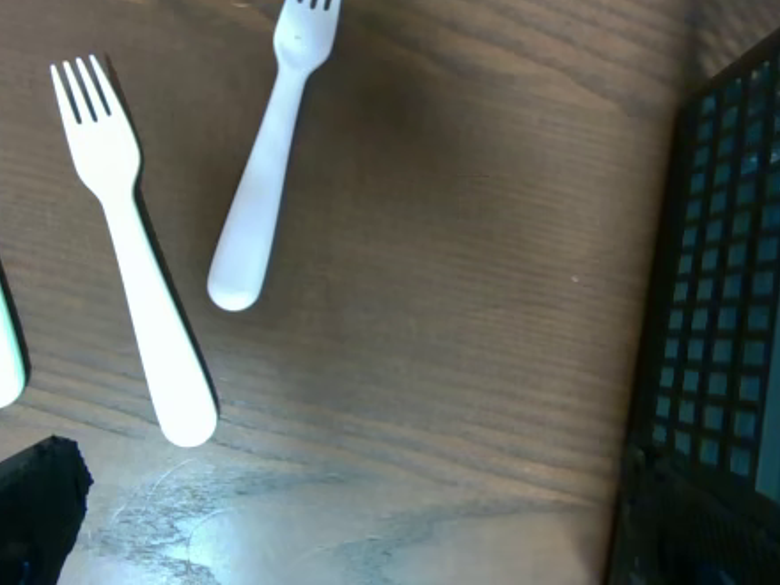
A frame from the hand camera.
Along the approach direction, how far is the black basket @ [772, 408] past the fingertips? No need to be exact.
71 millimeters

sideways move needed to align with the black basket? No need to be exact.
right 134 millimeters

